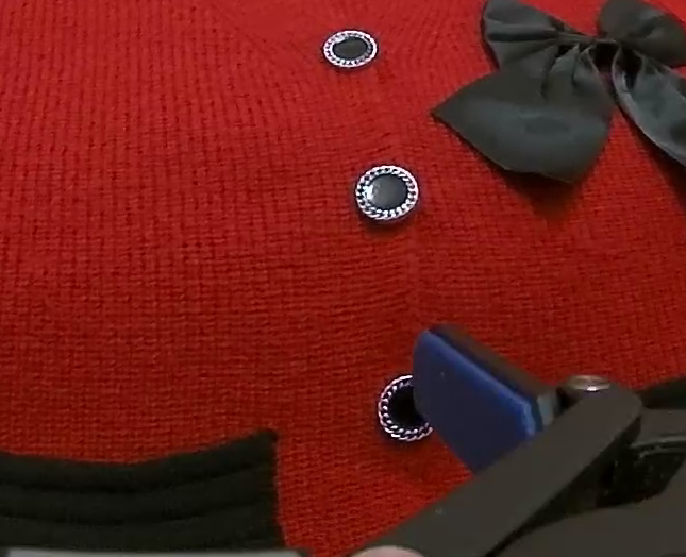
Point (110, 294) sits 0.23 metres from the camera.
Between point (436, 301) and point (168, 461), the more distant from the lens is point (436, 301).
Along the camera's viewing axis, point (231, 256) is 0.25 metres out.
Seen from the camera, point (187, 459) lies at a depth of 0.23 metres.
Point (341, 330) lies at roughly 0.25 metres from the camera.
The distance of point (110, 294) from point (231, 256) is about 0.04 metres.
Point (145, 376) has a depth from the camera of 0.23 metres.
